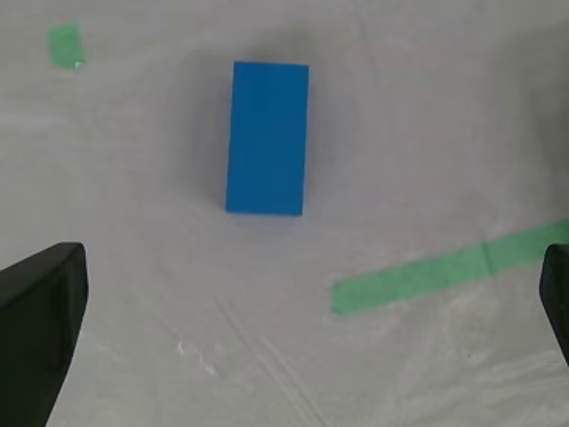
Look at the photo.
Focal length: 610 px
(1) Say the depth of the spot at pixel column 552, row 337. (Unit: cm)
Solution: About 36.4 cm
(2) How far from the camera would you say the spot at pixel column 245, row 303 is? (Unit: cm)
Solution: About 35.3 cm
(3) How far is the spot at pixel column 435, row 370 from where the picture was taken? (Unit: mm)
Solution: About 359 mm
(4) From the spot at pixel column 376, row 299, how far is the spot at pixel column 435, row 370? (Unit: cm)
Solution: About 5.2 cm
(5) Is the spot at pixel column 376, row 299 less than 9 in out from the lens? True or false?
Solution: False
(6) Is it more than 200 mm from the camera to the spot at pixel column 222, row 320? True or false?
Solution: True
